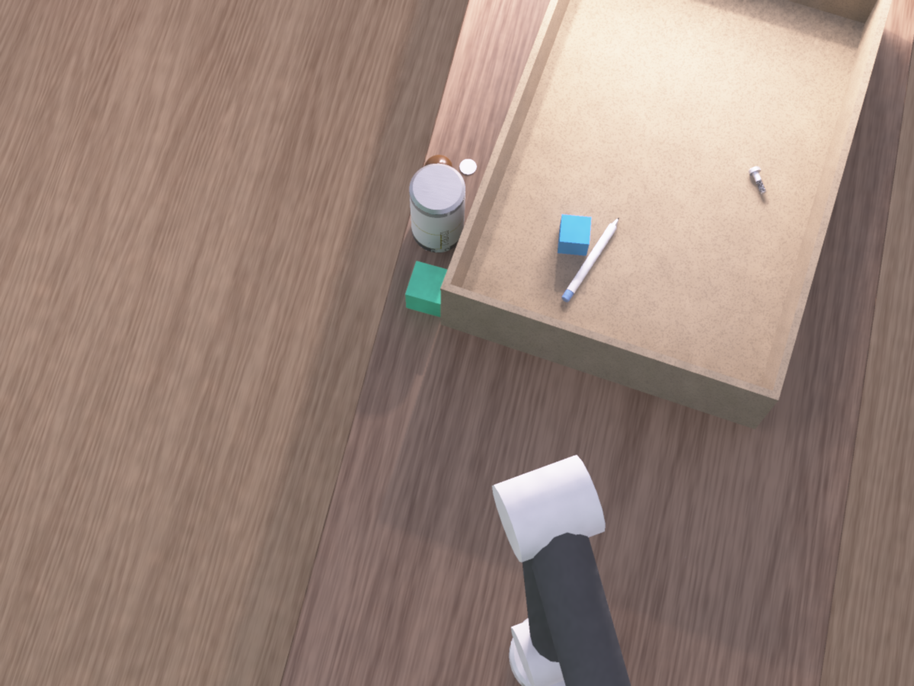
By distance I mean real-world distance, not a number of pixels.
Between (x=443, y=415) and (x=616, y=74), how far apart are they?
518mm

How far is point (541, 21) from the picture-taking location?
179.6 centimetres

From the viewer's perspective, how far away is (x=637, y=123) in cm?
174.3

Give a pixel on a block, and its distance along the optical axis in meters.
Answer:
(574, 235), 1.651 meters

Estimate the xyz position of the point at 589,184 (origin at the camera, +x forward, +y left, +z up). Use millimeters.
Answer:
(1714, -168, 201)

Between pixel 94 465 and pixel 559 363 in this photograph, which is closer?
pixel 559 363

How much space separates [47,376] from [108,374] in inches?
4.51

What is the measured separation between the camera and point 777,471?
1.595 m

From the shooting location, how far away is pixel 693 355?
5.378 ft

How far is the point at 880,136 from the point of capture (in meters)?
1.744

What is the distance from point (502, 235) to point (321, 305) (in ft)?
3.144

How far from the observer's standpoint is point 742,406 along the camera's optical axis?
61.27 inches

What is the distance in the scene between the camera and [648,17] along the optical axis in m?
1.796

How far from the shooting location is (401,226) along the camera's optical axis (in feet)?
8.686

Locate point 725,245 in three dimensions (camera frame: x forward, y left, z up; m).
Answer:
(1.688, -0.337, 0.122)

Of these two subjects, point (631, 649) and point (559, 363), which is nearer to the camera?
point (631, 649)

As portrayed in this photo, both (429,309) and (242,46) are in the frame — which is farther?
(242,46)

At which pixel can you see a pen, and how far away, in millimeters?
(589, 261), 1668 millimeters

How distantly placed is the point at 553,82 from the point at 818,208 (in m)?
0.382
